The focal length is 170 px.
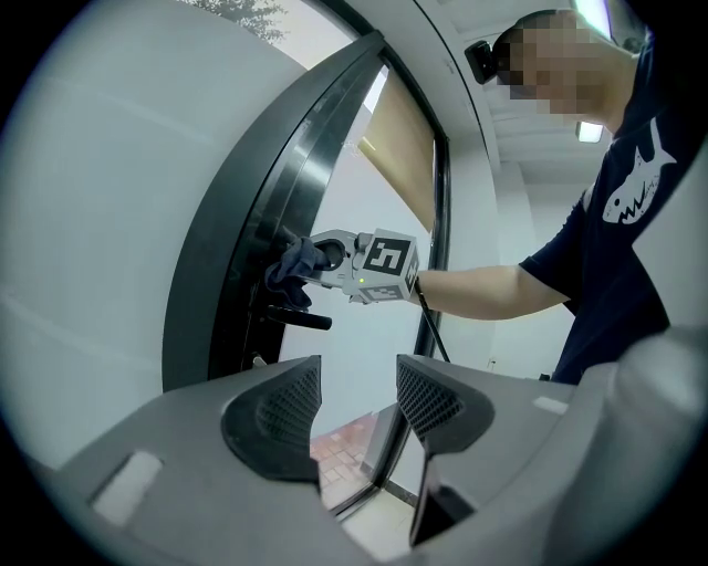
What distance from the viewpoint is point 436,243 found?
33.88 inches

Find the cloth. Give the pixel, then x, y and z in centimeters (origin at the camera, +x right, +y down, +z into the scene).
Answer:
[298, 263], at (-8.0, -2.3, 22.4)

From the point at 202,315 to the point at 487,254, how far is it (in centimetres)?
107.6

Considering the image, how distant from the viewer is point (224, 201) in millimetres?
170

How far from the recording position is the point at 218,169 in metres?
0.159

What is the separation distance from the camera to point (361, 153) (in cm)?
42.1

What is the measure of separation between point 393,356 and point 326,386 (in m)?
0.310

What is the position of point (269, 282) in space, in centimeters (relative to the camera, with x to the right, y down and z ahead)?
(-13.2, 0.3, 23.8)

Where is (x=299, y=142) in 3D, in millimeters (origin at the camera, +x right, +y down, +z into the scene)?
(-105, -255, 247)

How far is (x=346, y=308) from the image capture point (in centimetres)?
42.1

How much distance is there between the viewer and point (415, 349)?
0.751 metres

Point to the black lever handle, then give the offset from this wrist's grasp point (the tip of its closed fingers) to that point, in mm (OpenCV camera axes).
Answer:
(291, 317), offset (-110, 6, 141)

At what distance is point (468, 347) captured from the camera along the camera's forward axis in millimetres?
706

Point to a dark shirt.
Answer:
(620, 209)

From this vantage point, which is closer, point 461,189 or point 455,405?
point 455,405

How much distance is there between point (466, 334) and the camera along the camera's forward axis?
2.391 feet

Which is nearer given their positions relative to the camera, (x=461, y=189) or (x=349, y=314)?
(x=349, y=314)

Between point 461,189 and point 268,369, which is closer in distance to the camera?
point 268,369

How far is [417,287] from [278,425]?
10.28 inches

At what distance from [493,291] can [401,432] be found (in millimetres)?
942
